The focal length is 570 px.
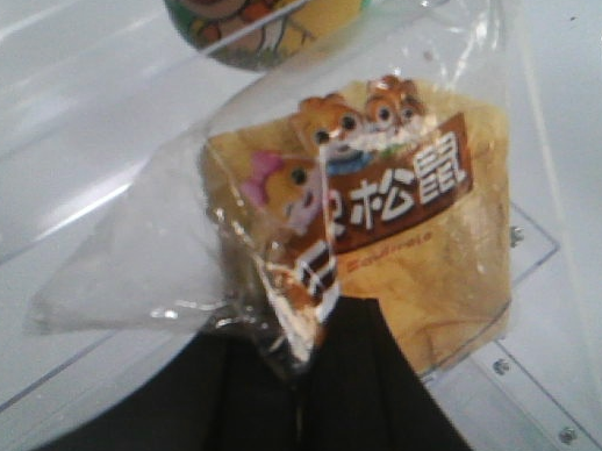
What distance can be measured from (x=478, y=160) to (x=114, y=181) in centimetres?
30.6

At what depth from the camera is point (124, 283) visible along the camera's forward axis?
0.116 m

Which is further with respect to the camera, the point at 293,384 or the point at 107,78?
the point at 107,78

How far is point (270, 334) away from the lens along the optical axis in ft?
0.318

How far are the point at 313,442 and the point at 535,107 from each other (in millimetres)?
405

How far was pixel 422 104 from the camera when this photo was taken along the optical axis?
12.2cm

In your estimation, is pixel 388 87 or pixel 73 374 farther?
pixel 73 374

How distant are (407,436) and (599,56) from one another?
1.553 feet

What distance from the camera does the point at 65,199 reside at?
37.9cm

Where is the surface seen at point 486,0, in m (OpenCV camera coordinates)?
(0.047, -0.057, 0.143)

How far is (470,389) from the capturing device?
1.062ft

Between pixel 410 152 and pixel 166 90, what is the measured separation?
13.67 inches

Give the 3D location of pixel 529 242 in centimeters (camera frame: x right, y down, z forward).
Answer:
(14.8, 1.1, 37.2)

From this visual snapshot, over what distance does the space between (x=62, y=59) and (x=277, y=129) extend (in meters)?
0.395

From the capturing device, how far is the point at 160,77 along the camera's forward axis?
0.436 meters

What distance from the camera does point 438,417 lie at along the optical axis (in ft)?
0.265

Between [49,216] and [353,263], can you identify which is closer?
[353,263]

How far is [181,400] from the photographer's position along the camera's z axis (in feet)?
0.262

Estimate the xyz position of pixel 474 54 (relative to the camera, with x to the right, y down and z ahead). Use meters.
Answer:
(0.042, -0.042, 0.138)

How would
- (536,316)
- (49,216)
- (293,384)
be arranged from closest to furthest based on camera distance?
(293,384) < (536,316) < (49,216)

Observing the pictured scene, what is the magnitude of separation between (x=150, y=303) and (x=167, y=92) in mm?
347

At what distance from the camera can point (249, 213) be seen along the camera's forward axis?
10.2cm

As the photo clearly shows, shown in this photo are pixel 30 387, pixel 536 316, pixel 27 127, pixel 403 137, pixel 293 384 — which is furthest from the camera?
pixel 27 127
